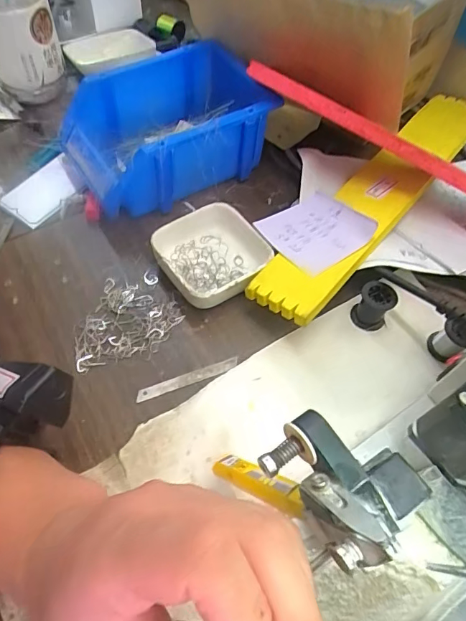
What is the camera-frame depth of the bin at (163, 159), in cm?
42.0
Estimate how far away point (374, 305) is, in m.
0.340
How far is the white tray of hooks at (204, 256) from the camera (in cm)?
38.1
